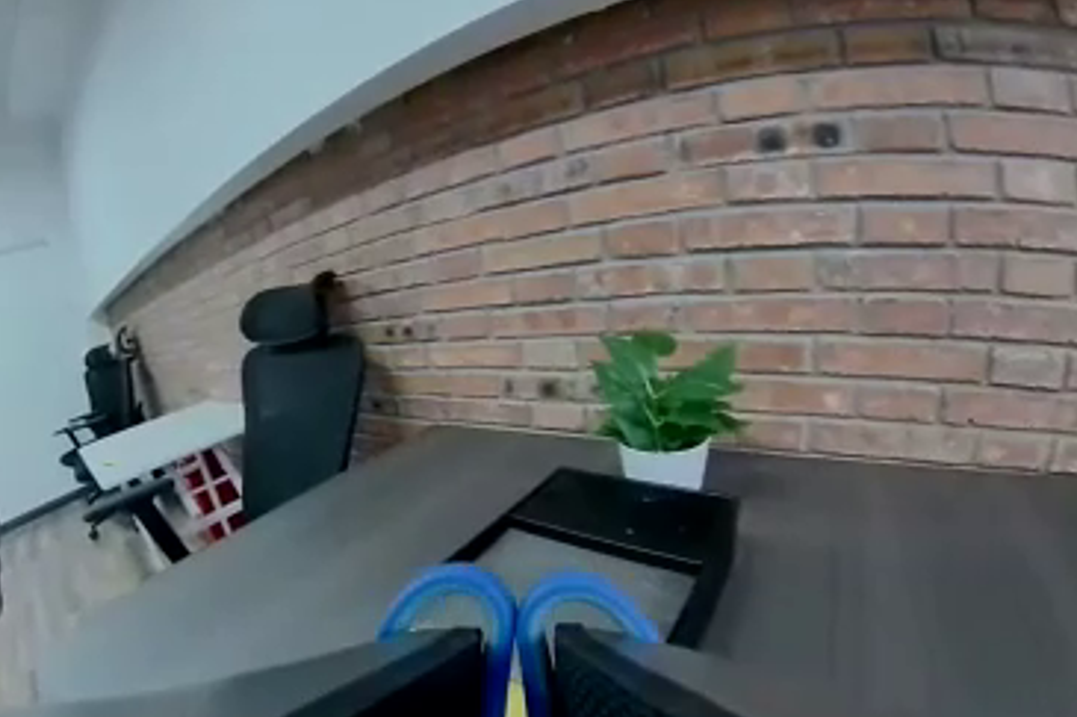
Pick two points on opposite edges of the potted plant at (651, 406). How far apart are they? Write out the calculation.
Physical size: about 13.5 cm
Edges: (604, 398), (735, 420)
Size in pixels = sqrt((735 - 604)^2 + (420 - 398)^2) = 133 px
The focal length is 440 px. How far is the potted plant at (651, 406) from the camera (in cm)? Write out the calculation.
Distance from the camera = focal length * physical size / size in pixels = 440 * 13.5 / 133 = 44.7 cm
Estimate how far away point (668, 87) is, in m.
0.505
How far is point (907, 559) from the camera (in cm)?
34.4
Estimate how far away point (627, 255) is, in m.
0.623
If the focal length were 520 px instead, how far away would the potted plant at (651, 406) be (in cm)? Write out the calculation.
Distance from the camera = focal length * physical size / size in pixels = 520 * 13.5 / 133 = 52.8 cm
